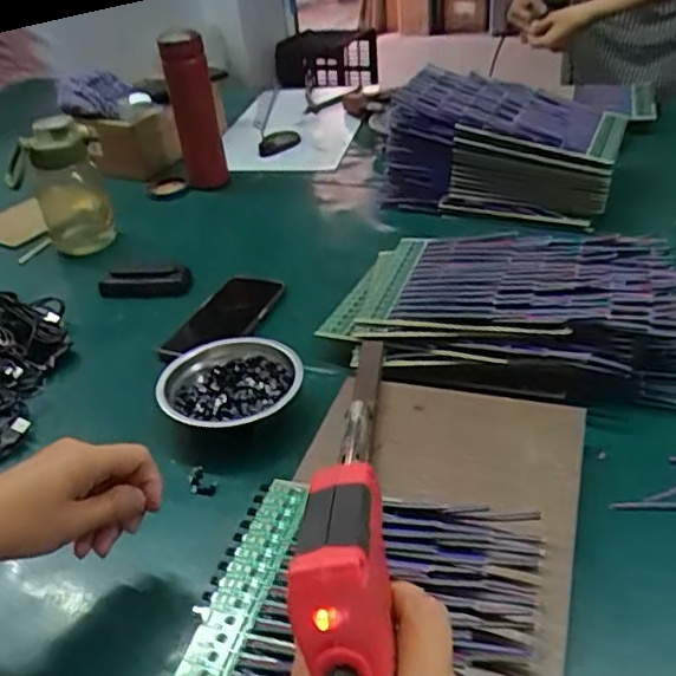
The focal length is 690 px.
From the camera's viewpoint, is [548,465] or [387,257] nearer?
[548,465]

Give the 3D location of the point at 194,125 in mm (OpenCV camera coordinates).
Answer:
(-223, -330, 1071)

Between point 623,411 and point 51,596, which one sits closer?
point 51,596

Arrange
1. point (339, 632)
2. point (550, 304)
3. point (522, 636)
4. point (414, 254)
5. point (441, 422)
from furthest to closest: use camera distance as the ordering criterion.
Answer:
1. point (414, 254)
2. point (550, 304)
3. point (441, 422)
4. point (522, 636)
5. point (339, 632)

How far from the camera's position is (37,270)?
37.35 inches

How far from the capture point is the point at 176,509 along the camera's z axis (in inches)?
21.46

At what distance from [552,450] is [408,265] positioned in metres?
0.288

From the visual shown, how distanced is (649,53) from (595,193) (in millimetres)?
752

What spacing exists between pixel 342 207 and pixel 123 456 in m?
0.652

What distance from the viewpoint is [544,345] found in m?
0.593

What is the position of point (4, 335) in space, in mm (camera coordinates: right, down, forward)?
(-347, -3, 716)

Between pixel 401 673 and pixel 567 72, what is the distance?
1731 mm

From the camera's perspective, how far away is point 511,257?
69.0 cm

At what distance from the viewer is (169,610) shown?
17.97 inches

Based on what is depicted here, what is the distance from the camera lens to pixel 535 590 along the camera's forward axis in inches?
16.37

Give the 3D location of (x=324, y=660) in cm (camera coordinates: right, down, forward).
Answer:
(-0.4, 10.5, 22.5)

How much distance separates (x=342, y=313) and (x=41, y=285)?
0.486 meters

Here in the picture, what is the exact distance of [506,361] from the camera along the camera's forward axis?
603 mm

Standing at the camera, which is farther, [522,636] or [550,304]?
[550,304]

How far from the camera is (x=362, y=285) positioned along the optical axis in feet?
2.430

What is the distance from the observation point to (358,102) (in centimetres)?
125.5

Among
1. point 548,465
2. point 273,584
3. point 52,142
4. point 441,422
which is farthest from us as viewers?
point 52,142

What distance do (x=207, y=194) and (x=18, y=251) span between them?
0.926ft
